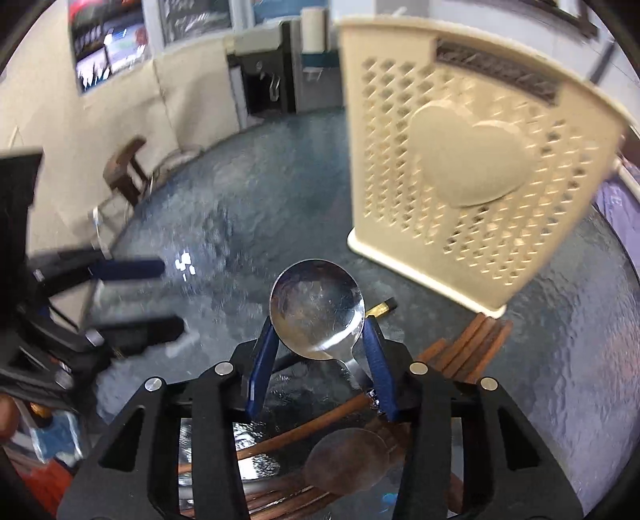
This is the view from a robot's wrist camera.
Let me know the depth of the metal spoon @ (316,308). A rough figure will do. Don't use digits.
twelve centimetres
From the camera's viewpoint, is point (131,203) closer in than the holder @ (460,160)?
no
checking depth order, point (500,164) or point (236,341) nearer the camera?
point (500,164)
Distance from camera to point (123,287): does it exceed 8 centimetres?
yes
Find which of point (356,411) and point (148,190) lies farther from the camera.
point (148,190)
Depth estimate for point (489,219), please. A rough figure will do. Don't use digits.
ten centimetres
